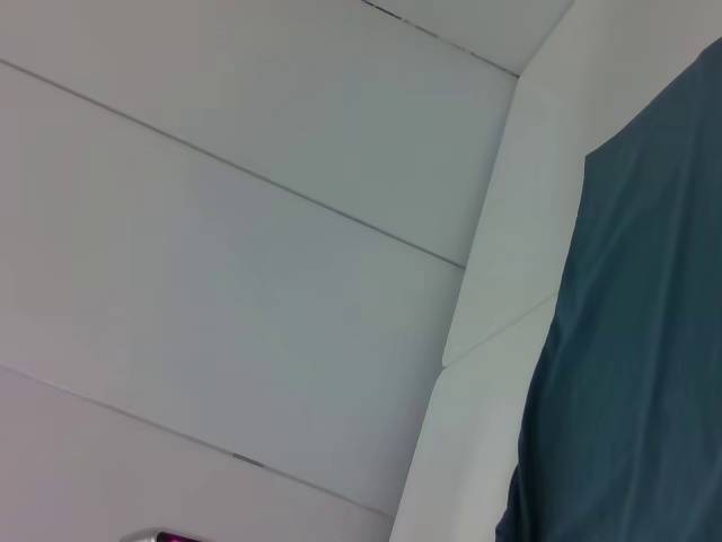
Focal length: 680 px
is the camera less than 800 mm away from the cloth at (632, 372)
yes
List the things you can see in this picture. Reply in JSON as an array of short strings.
["pale panelled surface with dark seams", "dark teal fabric", "small dark and pink object at the bottom edge"]
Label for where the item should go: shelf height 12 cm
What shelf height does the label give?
The label gives a shelf height of 12 cm.
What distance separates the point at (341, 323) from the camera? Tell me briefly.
Looks like 1033 mm.
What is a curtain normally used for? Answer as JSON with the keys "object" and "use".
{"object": "curtain", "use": "covering a window or opening to block light or give privacy"}
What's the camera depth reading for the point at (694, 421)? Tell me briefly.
Estimated at 413 mm.
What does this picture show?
A tilted view of a pale panelled surface crossed by thin seams, with dark teal fabric along the right side and a small part of another object at the bottom edge.
